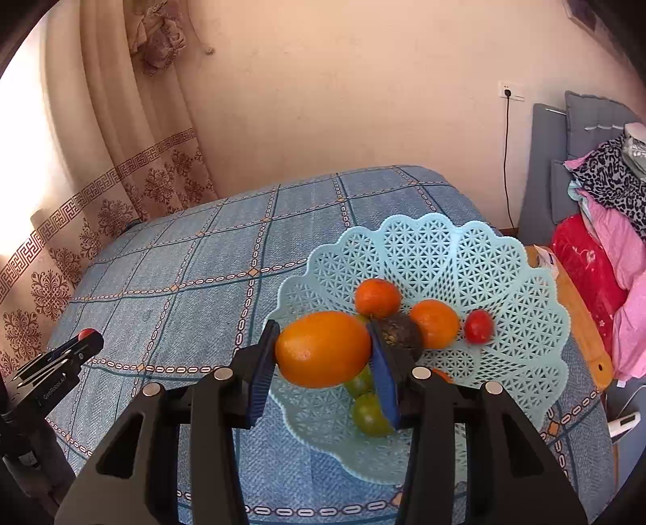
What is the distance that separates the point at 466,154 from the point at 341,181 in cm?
94.0

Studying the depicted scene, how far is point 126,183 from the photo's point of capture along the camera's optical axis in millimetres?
560

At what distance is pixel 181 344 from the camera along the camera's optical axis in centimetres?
23.4

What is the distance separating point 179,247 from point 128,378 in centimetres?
24.6

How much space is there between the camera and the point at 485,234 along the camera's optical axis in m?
0.184

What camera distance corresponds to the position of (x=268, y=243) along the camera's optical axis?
0.336 metres

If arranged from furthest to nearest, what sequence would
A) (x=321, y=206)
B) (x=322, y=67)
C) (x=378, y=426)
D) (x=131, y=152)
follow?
(x=322, y=67) > (x=131, y=152) > (x=321, y=206) > (x=378, y=426)

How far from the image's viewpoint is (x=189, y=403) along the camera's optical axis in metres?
0.066

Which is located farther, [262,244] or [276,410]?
[262,244]

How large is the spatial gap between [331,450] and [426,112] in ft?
3.891

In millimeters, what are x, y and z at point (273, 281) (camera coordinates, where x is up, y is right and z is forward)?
(-19, -53, 283)

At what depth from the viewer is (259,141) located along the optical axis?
0.996 m

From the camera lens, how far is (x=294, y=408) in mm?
126

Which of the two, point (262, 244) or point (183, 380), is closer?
point (183, 380)

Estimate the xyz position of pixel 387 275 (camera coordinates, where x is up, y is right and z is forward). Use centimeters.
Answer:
(-0.9, 6.4, 23.0)

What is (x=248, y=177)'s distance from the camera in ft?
3.627

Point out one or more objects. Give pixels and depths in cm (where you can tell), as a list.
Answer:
- small red tomato (478,326): 15.4 cm
- light blue lattice basket (464,258): 20.1 cm
- dark avocado (399,332): 15.4 cm
- wooden board (582,315)
- cable (506,93)
- grey headboard (541,161)

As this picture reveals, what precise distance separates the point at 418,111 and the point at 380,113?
0.569 ft
